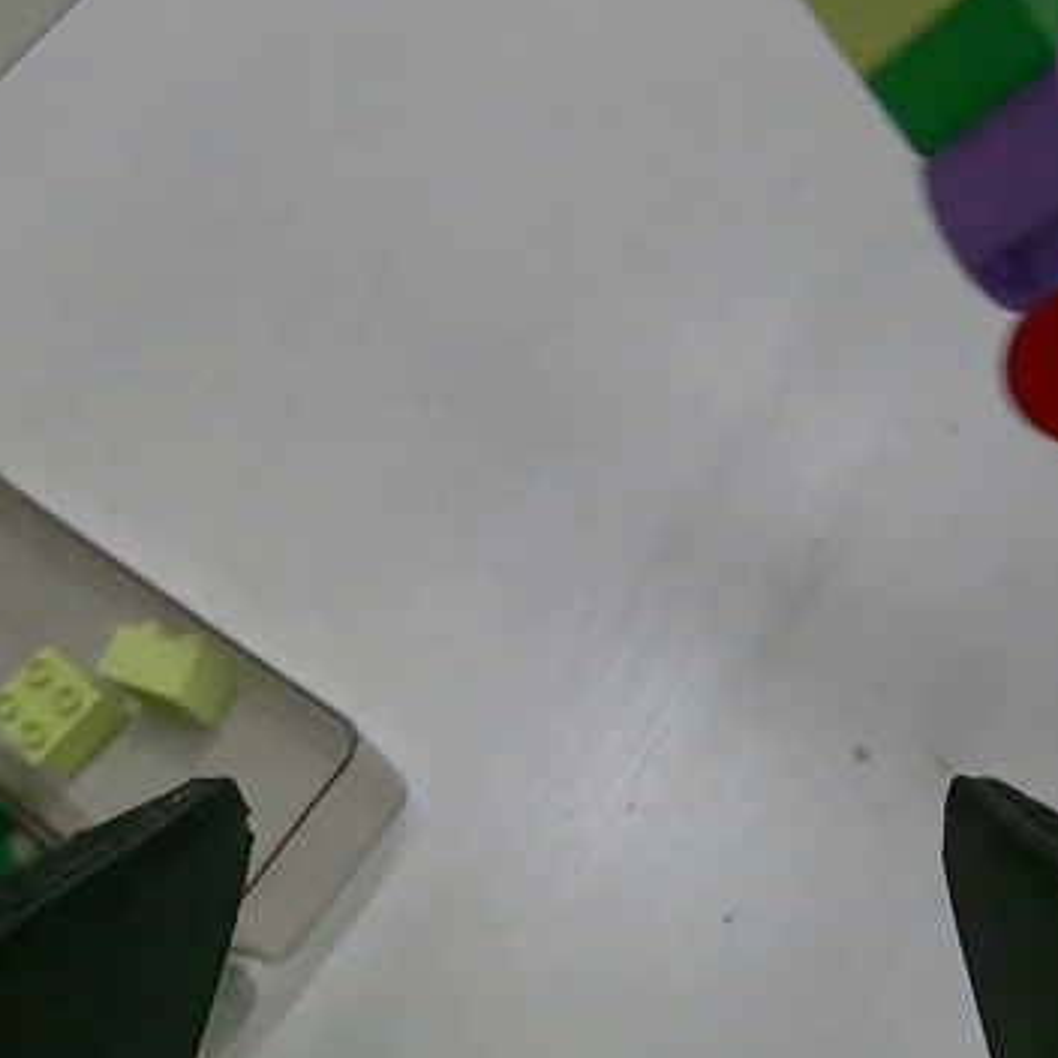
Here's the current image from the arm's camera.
In a depth map coloured red for near and blue for far, would the small green lego near 178,671 be redder than the green brick near 939,79?
No.
If I poke the left side of the green brick near 939,79, as seen in the image, does it move closer to the small green lego near 178,671?
No.
A person stands across from the camera looking straight at it. To that person, is the green brick near 939,79 on the right or left side of the small green lego near 178,671?
Left.
